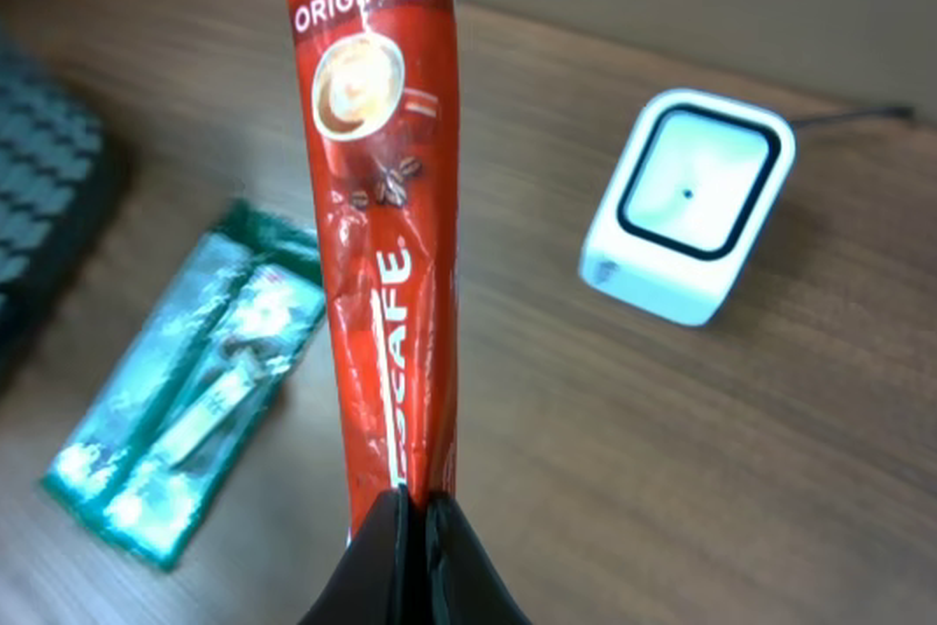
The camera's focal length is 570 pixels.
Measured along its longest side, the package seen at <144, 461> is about 0.29 meters.
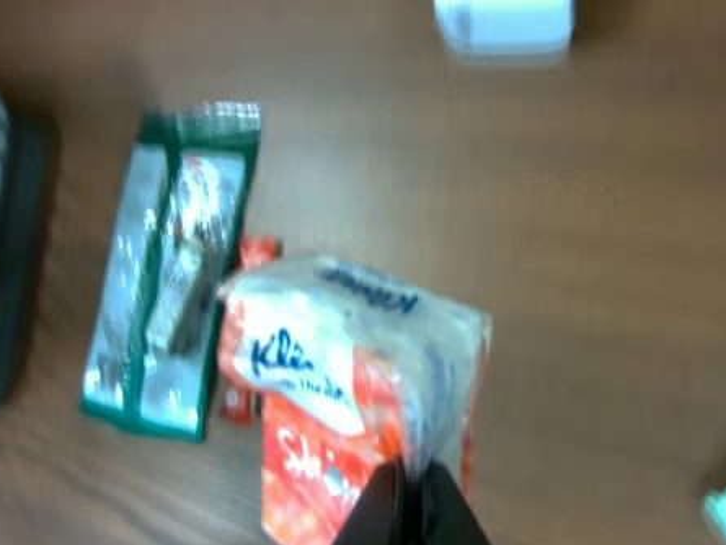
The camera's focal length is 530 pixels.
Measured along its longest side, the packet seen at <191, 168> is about 0.30 meters.
